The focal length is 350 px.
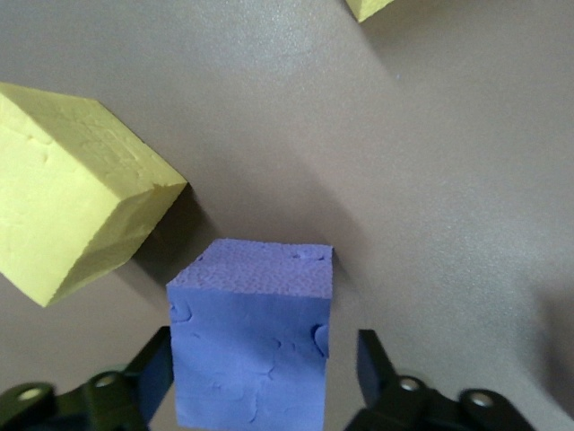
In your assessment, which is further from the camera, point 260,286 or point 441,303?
point 441,303

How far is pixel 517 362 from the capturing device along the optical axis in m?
0.178

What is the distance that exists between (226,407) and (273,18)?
16.5 cm

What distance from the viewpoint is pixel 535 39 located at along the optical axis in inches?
5.71

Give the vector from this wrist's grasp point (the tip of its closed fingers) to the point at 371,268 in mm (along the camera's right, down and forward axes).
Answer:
(52, -37, 12)

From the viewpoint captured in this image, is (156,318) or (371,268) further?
(156,318)

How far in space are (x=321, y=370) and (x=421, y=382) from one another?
3.4cm

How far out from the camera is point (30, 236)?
0.128m

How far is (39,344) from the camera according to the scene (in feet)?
0.701

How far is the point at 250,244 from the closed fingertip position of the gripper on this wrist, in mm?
51

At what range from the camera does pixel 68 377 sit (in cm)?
21.7

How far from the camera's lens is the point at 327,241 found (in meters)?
0.176

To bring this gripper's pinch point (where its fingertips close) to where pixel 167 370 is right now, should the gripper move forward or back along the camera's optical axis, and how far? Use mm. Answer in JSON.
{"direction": "back", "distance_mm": 25}

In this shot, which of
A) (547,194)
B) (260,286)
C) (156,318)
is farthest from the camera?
(156,318)

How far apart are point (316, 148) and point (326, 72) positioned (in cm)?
3.5

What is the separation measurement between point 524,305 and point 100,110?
0.751ft

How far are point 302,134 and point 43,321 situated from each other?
19.1 centimetres

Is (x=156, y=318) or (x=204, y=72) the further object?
(x=156, y=318)

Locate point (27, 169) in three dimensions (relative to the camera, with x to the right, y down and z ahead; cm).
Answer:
(-9.3, -1.8, 12.3)

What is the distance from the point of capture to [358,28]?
0.152 metres

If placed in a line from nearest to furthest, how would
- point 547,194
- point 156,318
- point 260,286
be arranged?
point 260,286 → point 547,194 → point 156,318

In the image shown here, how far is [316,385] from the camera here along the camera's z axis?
0.412 ft

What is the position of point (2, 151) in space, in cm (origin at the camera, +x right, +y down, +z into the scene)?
(-10.2, -2.4, 12.2)

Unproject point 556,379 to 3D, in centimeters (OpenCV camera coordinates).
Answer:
(13.7, 8.2, 17.7)

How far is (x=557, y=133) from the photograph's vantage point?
152mm

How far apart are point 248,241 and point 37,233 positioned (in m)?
0.089

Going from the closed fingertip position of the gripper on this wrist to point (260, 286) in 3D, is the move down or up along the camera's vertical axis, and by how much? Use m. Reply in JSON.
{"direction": "up", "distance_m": 0.038}
